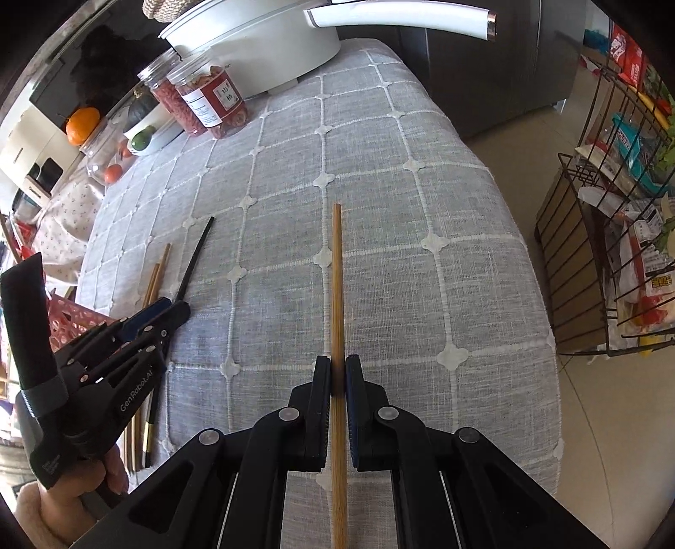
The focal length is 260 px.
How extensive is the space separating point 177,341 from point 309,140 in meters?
0.213

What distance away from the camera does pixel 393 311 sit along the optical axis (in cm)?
14.7

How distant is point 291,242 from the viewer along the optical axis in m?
0.181

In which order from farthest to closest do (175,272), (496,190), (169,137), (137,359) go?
(169,137)
(175,272)
(496,190)
(137,359)

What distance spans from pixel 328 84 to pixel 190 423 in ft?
1.234

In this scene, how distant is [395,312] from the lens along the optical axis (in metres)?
0.147

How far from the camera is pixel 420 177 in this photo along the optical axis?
16.9cm

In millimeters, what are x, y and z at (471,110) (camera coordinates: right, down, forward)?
(287, -407, 403)

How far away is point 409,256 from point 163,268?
0.225m

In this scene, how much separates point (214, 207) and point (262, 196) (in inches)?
2.18

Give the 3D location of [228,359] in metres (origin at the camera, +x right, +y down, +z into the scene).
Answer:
(-0.077, 0.043, 0.166)

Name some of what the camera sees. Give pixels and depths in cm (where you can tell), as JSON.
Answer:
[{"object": "long handle", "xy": [408, 17]}, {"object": "bamboo chopstick", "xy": [336, 287], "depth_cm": 13.6}]

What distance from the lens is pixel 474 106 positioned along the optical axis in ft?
1.296

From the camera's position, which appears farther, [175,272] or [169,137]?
[169,137]

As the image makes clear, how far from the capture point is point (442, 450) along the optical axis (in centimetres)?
6.6

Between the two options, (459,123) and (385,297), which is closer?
(385,297)

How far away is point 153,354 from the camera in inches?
4.42

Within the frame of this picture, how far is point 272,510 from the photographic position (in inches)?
1.74
